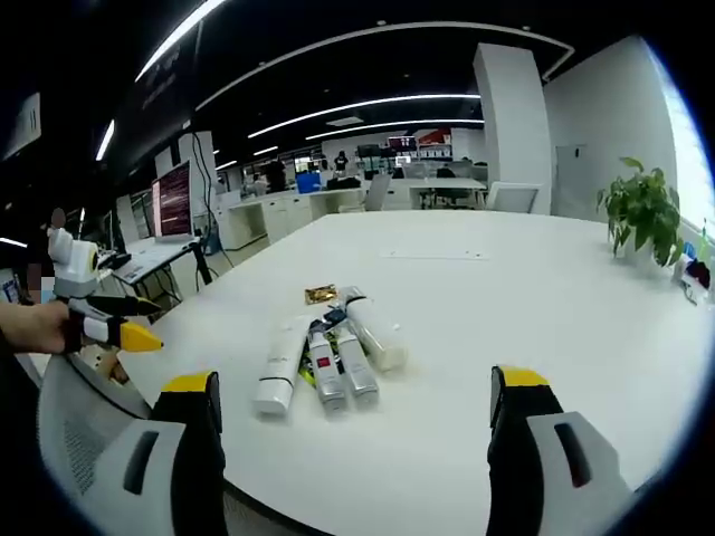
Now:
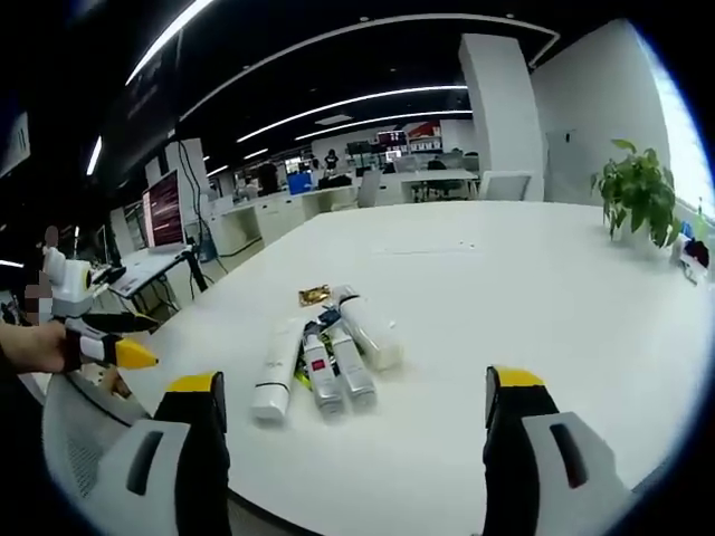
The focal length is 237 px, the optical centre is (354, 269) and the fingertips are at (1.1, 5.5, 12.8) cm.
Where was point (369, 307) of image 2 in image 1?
[375, 308]
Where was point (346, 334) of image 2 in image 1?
[352, 334]
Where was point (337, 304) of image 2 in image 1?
[344, 304]
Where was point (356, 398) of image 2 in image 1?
[360, 396]
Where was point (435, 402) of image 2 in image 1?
[437, 403]
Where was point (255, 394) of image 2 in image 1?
[258, 388]
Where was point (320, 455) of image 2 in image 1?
[321, 450]
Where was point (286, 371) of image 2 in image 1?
[290, 366]
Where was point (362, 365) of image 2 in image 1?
[367, 365]
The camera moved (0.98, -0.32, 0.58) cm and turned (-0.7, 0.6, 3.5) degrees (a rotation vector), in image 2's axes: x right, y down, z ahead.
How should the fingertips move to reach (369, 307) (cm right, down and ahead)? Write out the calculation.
Match in image 1: (375, 308)
Lens distortion: small
Without the rotation = (375, 308) rotated by (0.7, -0.6, -3.5) degrees = (375, 304)
Disparity in x = 375 - 369 = 6 px, too small to triangulate
Estimated depth ≈ 33.1 cm
Right of the camera = (x - centre x) · depth / focal length = (369 - 354) · 33.1 / 237 = 2.1 cm
Down from the camera = (y - centre y) · depth / focal length = (307 - 269) · 33.1 / 237 = 5.3 cm
From the fingertips = (right, down, depth) - fingertips = (2.1, 5.3, 33.1) - (1.1, 5.5, 12.8) = (1.0, -0.2, 20.3) cm
Would closing now pinch that exact spot? no
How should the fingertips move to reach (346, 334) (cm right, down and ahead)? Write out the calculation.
Match in image 1: (352, 334)
Lens distortion: small
Without the rotation = (352, 334) rotated by (0.7, -0.6, -3.5) degrees = (353, 331)
Disparity in x = 353 - 346 = 7 px, too small to triangulate
Estimated depth ≈ 32.4 cm
Right of the camera ≈ -1.1 cm
Down from the camera ≈ 9.2 cm
From the fingertips = (right, down, depth) - fingertips = (-1.1, 9.2, 32.4) - (1.1, 5.5, 12.8) = (-2.2, 3.7, 19.6) cm
Would closing now pinch that exact spot? no
